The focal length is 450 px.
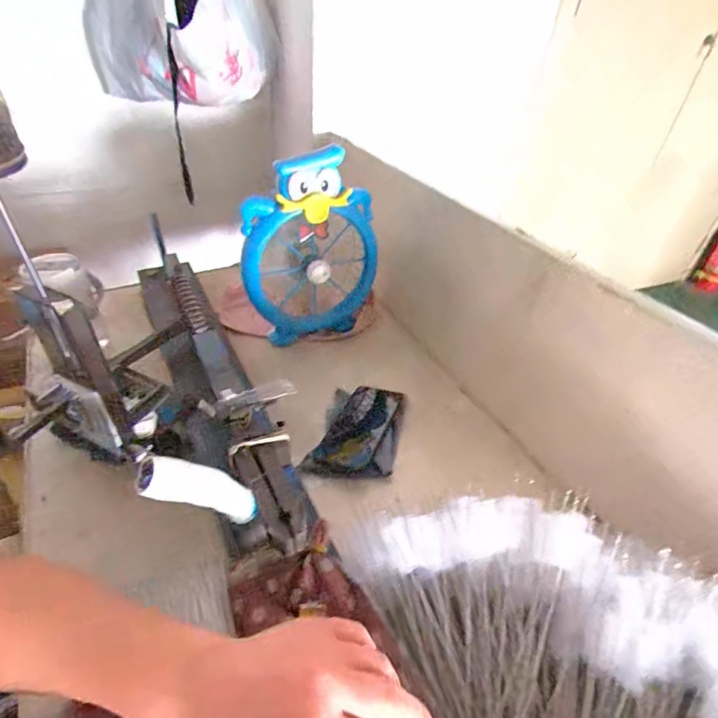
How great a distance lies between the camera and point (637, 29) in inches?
54.36

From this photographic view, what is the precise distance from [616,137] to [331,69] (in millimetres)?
1270

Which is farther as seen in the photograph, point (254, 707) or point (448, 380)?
point (448, 380)

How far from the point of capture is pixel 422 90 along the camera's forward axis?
1.20 m

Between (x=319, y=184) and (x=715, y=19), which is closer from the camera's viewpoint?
(x=319, y=184)

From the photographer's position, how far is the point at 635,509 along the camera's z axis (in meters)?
0.53

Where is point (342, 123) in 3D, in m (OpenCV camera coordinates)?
(-0.038, -0.564, 1.070)

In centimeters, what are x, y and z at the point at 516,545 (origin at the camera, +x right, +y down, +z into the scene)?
(13.3, 15.8, 37.8)

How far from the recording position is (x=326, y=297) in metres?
0.89

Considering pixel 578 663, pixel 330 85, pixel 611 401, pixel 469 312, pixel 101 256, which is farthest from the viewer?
pixel 101 256

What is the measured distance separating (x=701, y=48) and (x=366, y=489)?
1.99 m

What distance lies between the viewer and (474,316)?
62.9cm

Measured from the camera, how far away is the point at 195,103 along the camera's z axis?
97.3 centimetres

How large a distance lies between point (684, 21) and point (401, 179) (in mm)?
1464

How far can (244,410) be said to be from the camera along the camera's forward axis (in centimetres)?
46.6

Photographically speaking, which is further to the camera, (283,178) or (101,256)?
(101,256)

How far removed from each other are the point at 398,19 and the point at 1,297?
110.2 cm

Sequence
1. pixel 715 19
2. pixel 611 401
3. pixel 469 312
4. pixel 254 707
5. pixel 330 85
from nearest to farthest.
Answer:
pixel 254 707 < pixel 611 401 < pixel 469 312 < pixel 330 85 < pixel 715 19

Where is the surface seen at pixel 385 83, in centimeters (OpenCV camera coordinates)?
(6.4, -67.0, 108.6)

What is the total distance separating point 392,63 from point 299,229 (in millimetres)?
643

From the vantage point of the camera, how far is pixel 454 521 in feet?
1.31

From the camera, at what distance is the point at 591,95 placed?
148.3 cm

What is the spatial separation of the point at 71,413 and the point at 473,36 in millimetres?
1311
